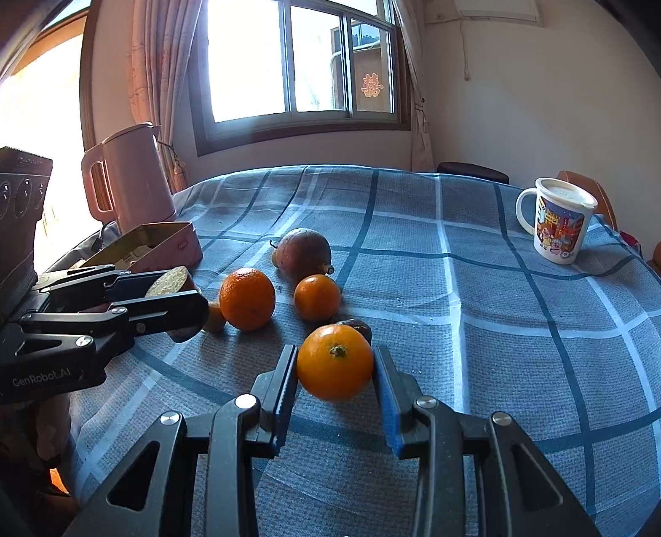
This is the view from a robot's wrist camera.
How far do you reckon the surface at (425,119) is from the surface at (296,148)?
around 1357 mm
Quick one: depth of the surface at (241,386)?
around 149 mm
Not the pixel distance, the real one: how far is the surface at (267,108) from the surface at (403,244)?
around 1422 mm
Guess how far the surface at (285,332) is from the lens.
around 189 mm
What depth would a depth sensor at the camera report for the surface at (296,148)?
around 1404 mm
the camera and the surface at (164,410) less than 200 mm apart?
yes
